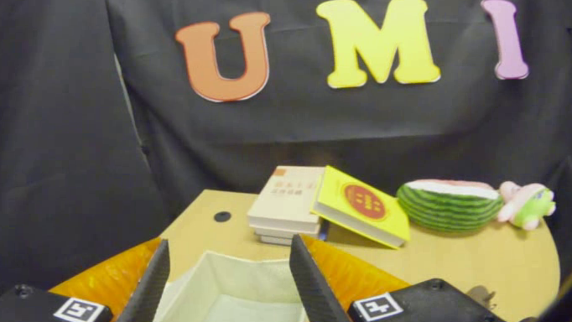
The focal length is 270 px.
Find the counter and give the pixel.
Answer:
[485,260]

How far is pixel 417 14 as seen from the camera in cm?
66.2

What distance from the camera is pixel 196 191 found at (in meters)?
1.093

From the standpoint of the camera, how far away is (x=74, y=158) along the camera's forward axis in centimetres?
71.9

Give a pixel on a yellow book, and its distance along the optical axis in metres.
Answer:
(360, 205), 0.637 metres

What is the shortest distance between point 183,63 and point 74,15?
1.520 feet

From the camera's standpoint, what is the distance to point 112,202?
2.892ft

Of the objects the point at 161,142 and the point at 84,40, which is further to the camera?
the point at 161,142

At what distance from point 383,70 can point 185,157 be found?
810 millimetres

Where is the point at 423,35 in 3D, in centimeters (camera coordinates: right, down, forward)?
(44.8, -41.3, 68.7)

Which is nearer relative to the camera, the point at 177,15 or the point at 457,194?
the point at 457,194

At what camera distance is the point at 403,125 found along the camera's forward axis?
81.0 centimetres

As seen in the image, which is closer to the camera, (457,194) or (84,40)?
(457,194)

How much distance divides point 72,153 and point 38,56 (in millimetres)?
400

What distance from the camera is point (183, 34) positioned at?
0.797 meters

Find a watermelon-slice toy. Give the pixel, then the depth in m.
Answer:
(449,205), 0.573 m

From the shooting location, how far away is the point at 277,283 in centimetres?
44.0

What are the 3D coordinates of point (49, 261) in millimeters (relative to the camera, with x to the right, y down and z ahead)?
(-786, 443, 633)

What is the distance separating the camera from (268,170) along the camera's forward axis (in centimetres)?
96.6

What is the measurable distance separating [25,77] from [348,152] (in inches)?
41.98
